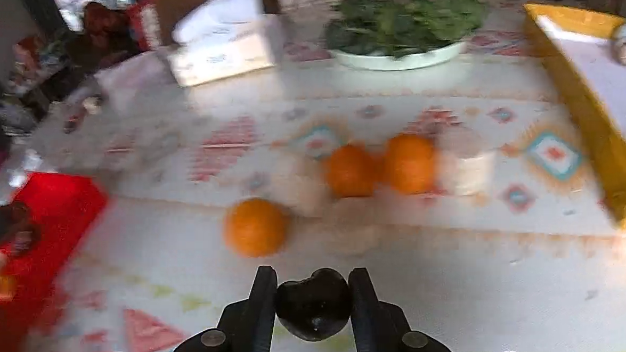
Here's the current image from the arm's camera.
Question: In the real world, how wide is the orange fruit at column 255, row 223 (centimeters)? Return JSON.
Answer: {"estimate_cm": 3.6}

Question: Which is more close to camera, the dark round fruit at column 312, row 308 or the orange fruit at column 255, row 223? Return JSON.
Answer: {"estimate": "dark round fruit"}

